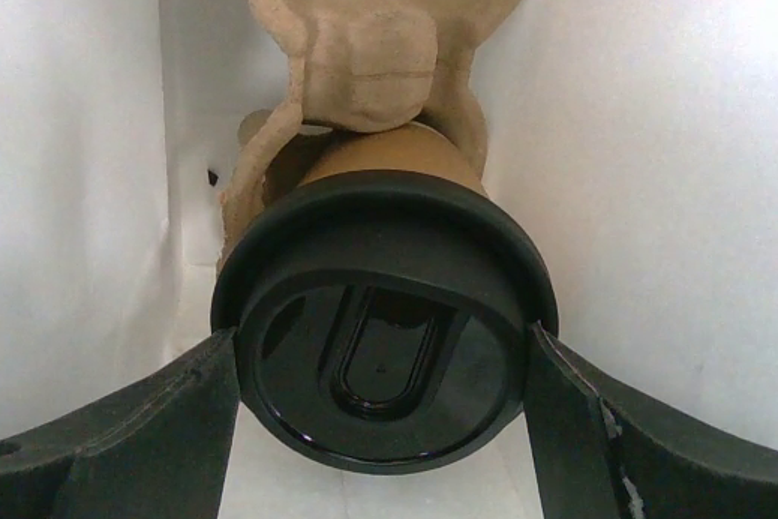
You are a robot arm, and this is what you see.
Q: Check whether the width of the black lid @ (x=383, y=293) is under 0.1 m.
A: Yes
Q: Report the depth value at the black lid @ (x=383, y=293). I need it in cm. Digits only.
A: 13.3
